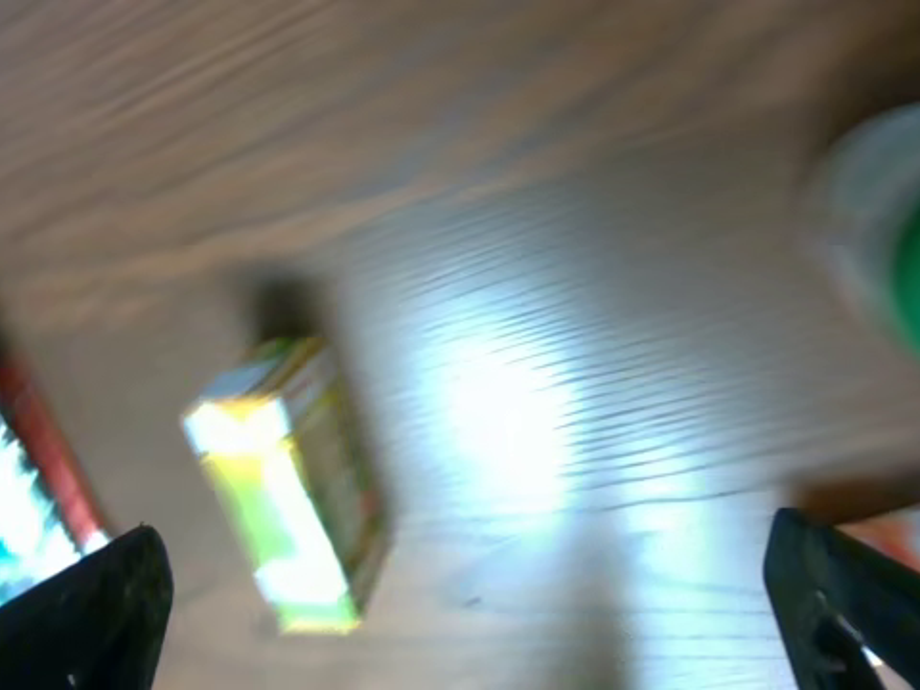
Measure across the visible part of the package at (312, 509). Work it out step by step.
Actual span ~ 13.0 cm
Edges: (244, 366), (360, 610)
Span in pixels = sqrt((360 - 244)**2 + (610 - 366)**2) = 270 px
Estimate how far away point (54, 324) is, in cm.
32.2
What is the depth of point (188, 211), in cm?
27.6
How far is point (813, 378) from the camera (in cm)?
25.2
